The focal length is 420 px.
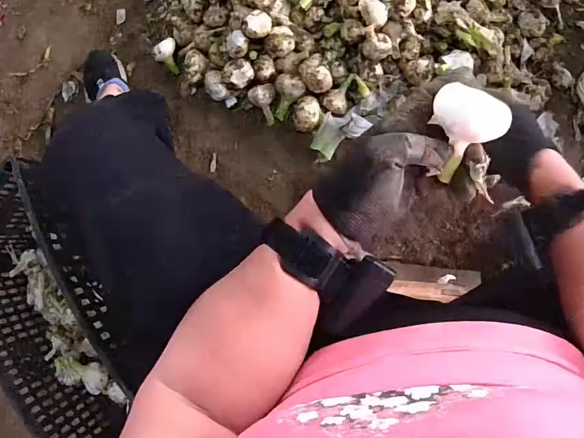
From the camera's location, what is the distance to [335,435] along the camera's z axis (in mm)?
192

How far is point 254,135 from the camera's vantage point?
68.4cm

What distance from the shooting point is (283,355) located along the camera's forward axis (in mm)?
300

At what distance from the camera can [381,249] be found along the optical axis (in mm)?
642

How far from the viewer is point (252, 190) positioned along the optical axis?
0.685 metres

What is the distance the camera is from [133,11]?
28.24 inches

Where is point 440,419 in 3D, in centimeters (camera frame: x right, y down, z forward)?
(6.5, 10.0, 18.0)

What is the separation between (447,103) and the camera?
280 millimetres

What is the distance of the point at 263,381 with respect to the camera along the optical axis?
0.290 meters

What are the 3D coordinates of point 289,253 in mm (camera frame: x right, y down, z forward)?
(-2, 27, 335)

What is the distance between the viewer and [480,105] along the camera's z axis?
27.5cm

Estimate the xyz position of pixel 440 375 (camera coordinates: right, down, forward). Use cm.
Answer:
(8.6, 10.0, 23.8)
